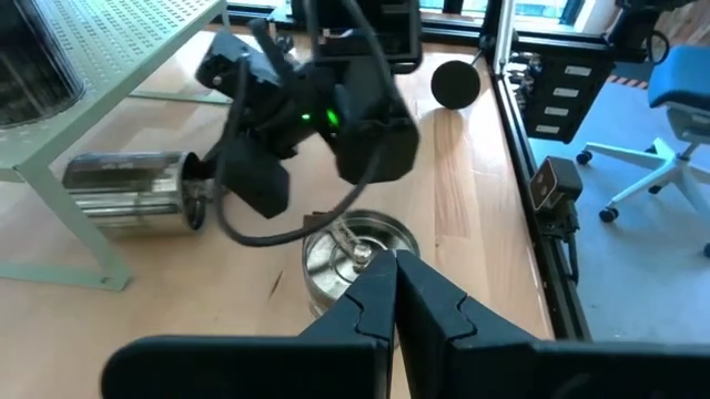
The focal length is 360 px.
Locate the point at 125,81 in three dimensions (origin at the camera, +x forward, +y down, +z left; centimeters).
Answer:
(27.6, -9.4, 18.1)

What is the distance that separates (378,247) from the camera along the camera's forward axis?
0.776 feet

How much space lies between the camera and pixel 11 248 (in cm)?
32.5

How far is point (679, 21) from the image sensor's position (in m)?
2.727

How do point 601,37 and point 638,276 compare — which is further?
point 638,276

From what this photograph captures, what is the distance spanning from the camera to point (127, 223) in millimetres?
315

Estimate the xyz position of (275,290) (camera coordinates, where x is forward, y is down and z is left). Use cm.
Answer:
(30.7, 7.5, 7.1)

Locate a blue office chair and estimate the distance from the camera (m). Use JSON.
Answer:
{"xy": [677, 100], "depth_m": 1.224}

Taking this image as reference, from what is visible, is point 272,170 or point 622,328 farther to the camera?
point 622,328

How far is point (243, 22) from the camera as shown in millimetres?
716

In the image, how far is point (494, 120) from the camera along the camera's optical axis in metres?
0.513

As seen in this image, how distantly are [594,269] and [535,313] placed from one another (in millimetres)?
1285

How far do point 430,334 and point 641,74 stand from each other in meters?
3.235

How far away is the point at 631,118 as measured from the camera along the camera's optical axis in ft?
6.897

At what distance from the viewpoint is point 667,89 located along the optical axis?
123.3 cm

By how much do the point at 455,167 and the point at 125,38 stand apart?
365 mm
